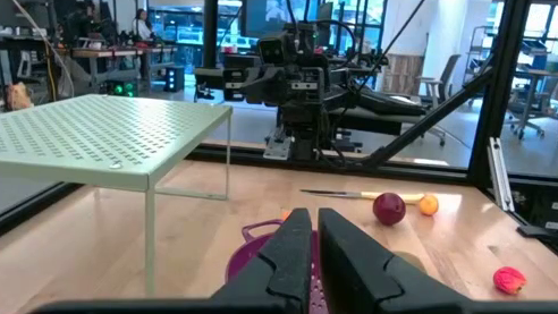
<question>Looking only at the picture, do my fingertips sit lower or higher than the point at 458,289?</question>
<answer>higher</answer>
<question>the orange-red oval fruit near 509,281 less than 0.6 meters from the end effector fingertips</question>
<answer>yes</answer>
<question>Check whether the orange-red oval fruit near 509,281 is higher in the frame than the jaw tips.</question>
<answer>no</answer>
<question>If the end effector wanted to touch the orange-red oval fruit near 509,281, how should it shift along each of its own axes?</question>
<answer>right by 0.249 meters; down by 0.215 meters; forward by 0.239 meters</answer>
